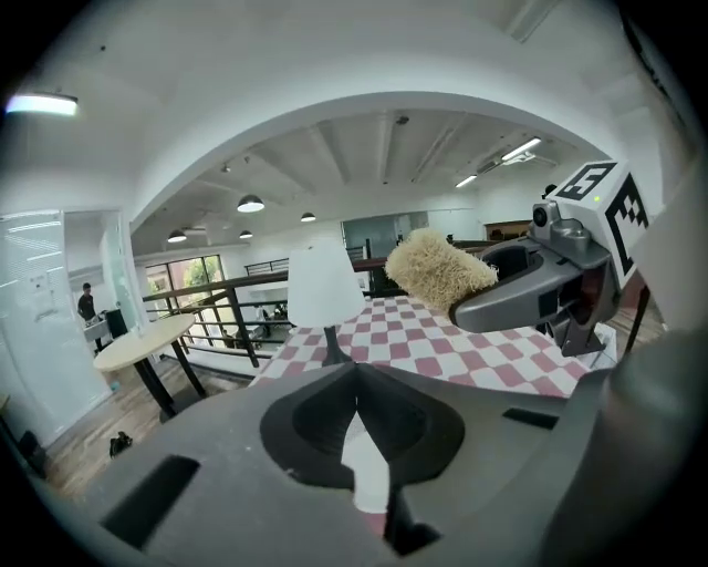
camera depth of point x=407, y=183 (m) = 6.07
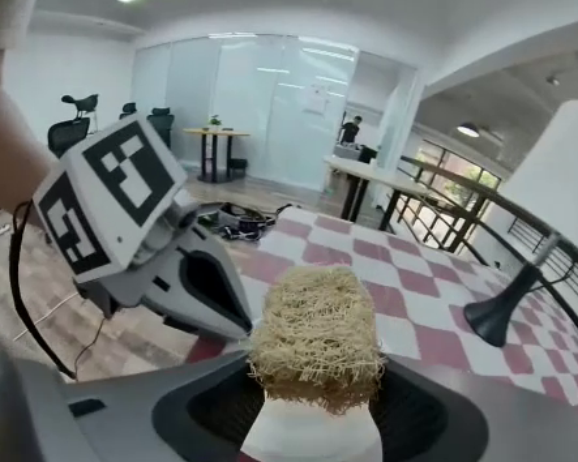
camera depth of point x=444, y=108 (m) = 3.68
